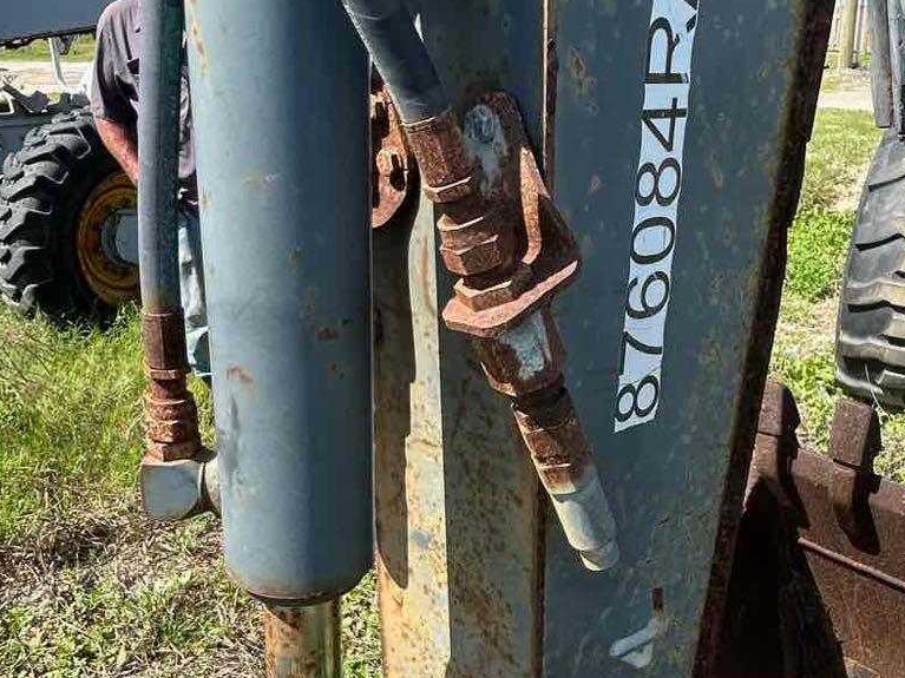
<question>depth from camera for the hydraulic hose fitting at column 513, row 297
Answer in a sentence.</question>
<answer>The hydraulic hose fitting at column 513, row 297 sits 75.3cm from the camera.</answer>
